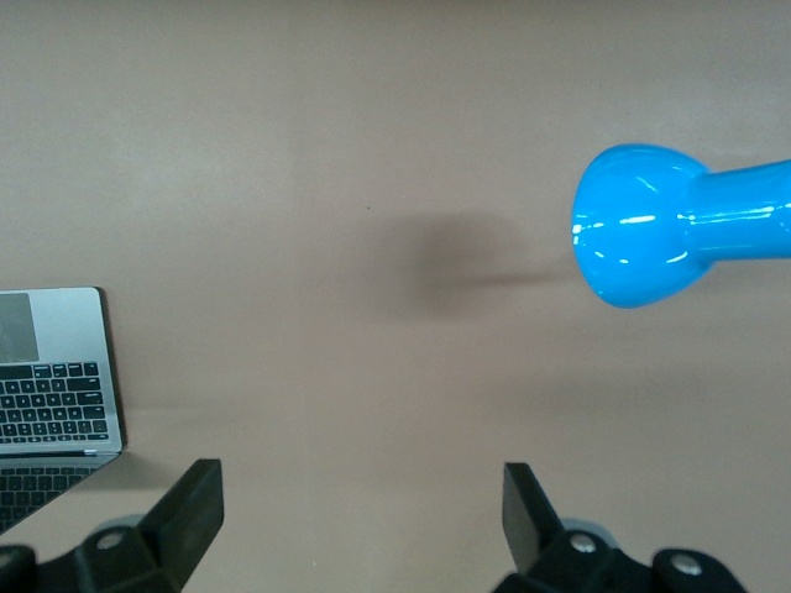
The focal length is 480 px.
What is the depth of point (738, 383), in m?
0.59
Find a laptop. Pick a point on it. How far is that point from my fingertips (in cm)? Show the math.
Where the fingertips would meet: pixel (367, 472), depth: about 16.4 cm
Laptop: pixel (62, 423), depth: about 59.1 cm
Forward = object depth - fingertip depth = 59.1 - 16.4 = 42.7 cm
Right of the fingertips: about -40.9 cm
Down from the fingertips: about 9.6 cm
Straight-line distance = sqrt(forward^2 + right^2 + down^2) = sqrt(42.7^2 + (-40.9)^2 + 9.6^2) = 59.9 cm
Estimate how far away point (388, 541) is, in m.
0.62
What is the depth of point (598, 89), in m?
0.54
